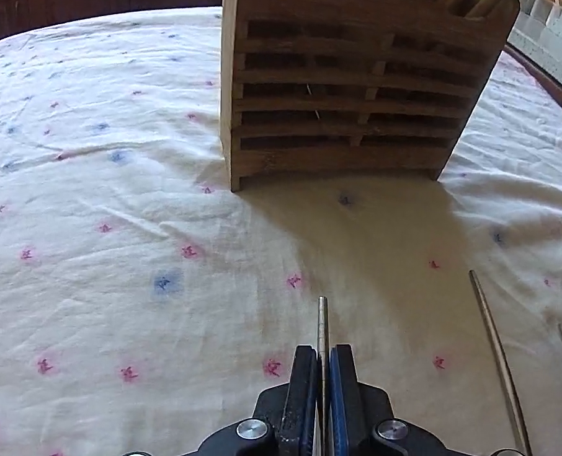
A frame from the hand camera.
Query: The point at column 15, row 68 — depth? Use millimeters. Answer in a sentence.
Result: Along the camera's viewing axis, the point at column 15, row 68 is 305mm out.
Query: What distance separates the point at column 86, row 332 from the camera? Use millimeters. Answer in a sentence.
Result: Along the camera's viewing axis, the point at column 86, row 332 is 142mm out.
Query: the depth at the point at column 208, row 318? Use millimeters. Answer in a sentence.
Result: Seen from the camera, the point at column 208, row 318 lies at a depth of 154mm.
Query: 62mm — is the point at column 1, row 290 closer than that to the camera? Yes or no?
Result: No
